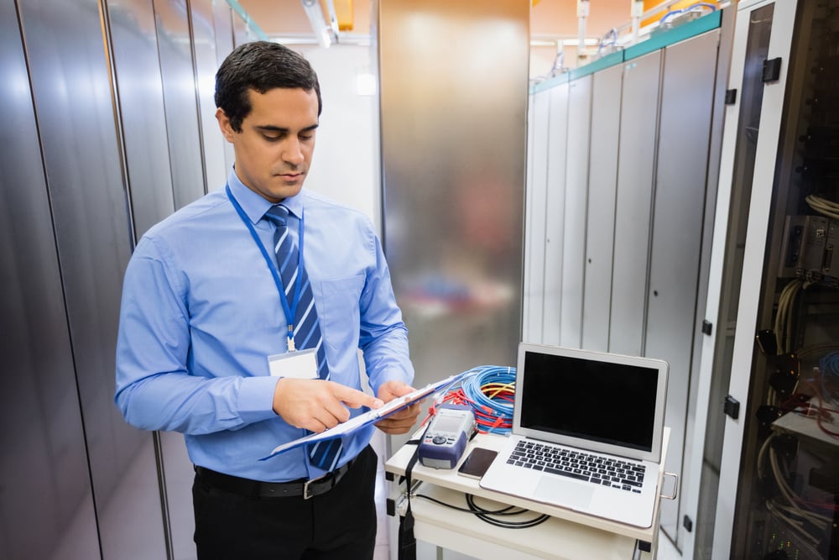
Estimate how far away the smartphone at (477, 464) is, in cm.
155.2
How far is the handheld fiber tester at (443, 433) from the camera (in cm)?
158.4
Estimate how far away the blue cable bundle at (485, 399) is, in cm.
198.1
